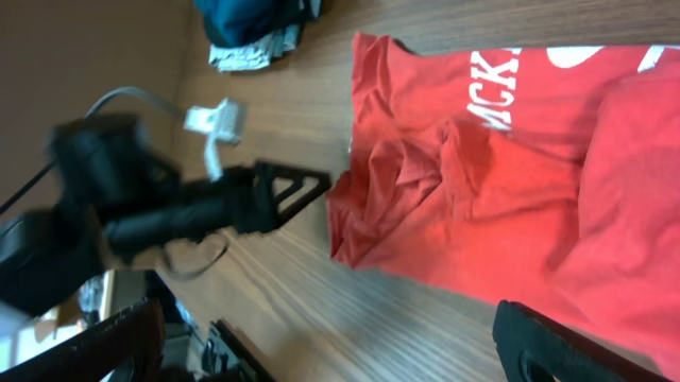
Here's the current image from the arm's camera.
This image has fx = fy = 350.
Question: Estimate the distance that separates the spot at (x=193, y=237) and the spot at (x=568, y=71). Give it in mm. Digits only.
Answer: 341

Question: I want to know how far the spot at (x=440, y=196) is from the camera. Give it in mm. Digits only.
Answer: 299

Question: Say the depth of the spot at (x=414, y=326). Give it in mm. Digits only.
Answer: 340

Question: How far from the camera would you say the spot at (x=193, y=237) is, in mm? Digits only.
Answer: 322

